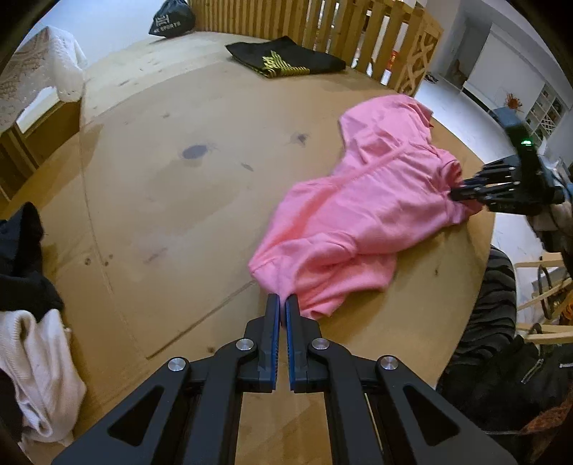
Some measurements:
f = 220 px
What depth does the camera see pixel (217, 226) at? No need to be exact.

Roughly 0.24m from the viewpoint.

How much further away from here is pixel (240, 71) than pixel (328, 243)? No need to be exact.

Looks like 0.28m.

Which has the larger depth value, pixel (215, 215) or pixel (197, 110)?

Looks like pixel (197, 110).

i need the depth for pixel (189, 194)
No need to be exact.

Approximately 0.25m.

Is distance camera to pixel (422, 206) smaller than 0.41m?

yes

